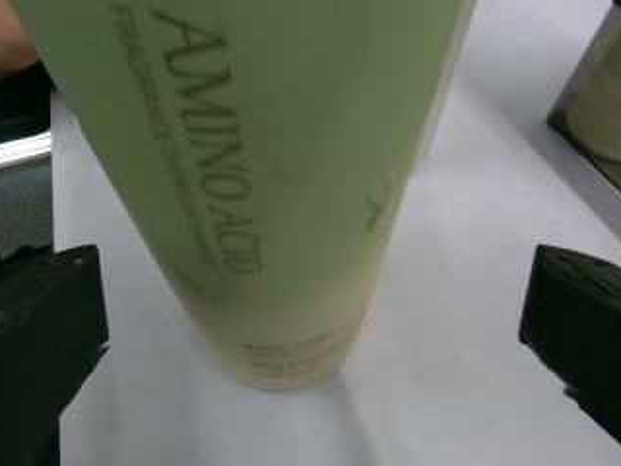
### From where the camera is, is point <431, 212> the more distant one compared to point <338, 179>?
yes

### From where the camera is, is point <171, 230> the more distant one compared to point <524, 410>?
no

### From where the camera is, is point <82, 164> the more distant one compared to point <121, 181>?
yes

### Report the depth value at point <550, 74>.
30.5 cm

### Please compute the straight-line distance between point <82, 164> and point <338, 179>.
24.2 cm

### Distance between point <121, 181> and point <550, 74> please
32.2 cm

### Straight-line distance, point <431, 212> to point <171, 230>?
18.2 cm

